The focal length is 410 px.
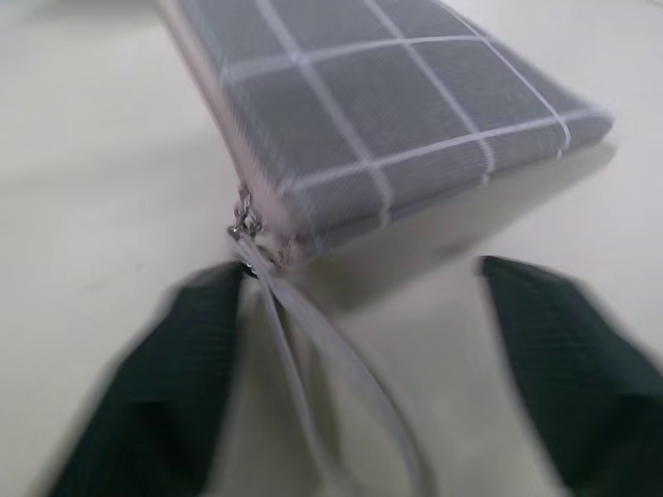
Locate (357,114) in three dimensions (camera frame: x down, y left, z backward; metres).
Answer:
(-0.034, -0.008, -0.102)

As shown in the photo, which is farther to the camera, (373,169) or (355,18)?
(355,18)

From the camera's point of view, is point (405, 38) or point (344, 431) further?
point (405, 38)

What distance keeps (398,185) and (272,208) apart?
2.9 centimetres

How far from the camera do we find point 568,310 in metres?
0.072

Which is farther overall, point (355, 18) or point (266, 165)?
point (355, 18)

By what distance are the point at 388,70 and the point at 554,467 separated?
10.3cm

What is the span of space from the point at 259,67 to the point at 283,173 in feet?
0.117

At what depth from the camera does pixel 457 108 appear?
4.51 inches

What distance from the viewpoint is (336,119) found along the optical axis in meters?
0.099

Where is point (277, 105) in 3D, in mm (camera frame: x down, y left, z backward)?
(-34, 12, -97)

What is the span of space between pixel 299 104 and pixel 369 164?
0.024 metres

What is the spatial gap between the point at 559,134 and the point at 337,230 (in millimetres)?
87

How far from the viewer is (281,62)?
0.106 m

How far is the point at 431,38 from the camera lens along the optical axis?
13.4 centimetres

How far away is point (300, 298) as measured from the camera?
9.8 centimetres

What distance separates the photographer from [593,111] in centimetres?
14.1

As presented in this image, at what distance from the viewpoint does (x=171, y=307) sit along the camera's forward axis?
2.94 inches

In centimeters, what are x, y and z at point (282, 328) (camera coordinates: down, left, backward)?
(1.9, 1.0, -9.5)

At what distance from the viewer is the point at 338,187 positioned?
0.087 meters
